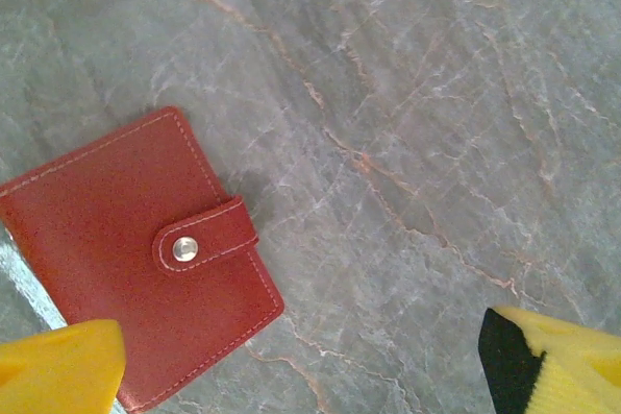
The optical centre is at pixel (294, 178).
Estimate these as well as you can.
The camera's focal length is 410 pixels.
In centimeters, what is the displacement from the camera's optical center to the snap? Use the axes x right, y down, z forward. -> (-4.2, 2.8, 15.8)
